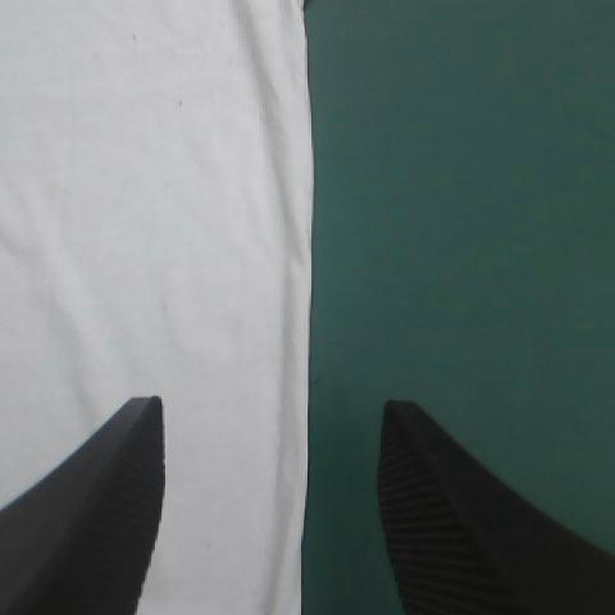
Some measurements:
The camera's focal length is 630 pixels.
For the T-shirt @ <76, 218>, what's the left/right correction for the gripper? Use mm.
Just about 113 millimetres left.
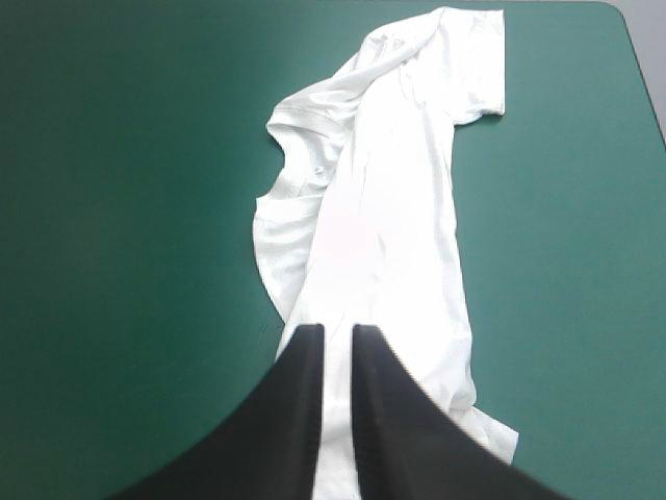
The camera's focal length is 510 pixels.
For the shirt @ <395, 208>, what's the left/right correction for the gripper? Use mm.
Just about 61 millimetres right.
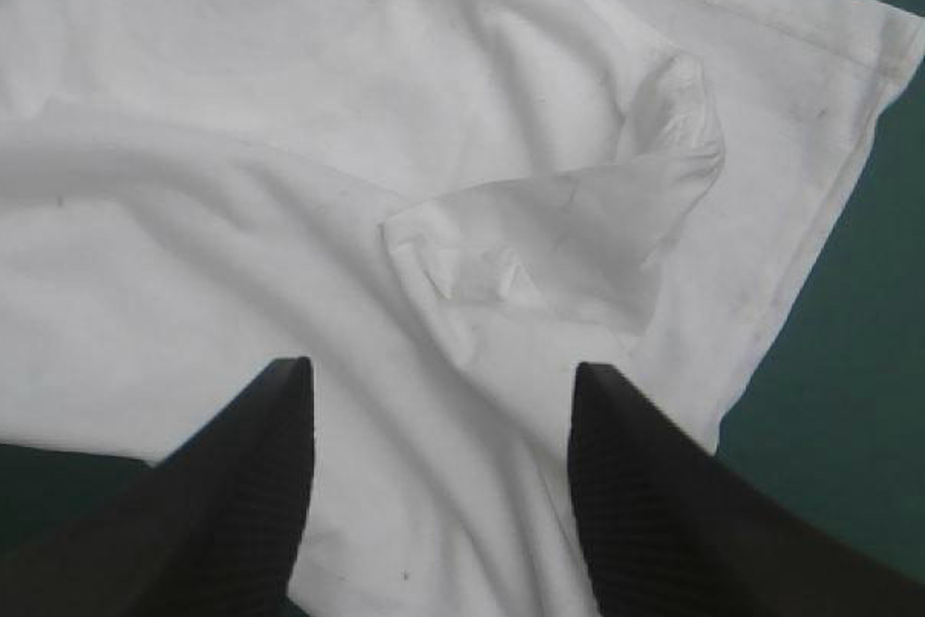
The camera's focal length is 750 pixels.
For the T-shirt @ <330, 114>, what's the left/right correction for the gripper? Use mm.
Just about 46 millimetres left.
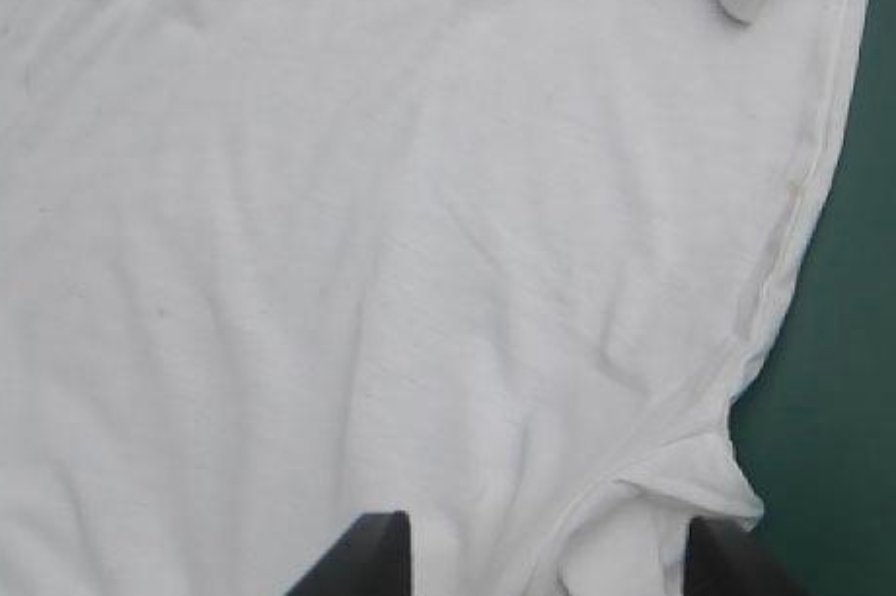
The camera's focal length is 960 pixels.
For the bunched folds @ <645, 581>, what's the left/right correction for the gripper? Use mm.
Just about 37 millimetres right.
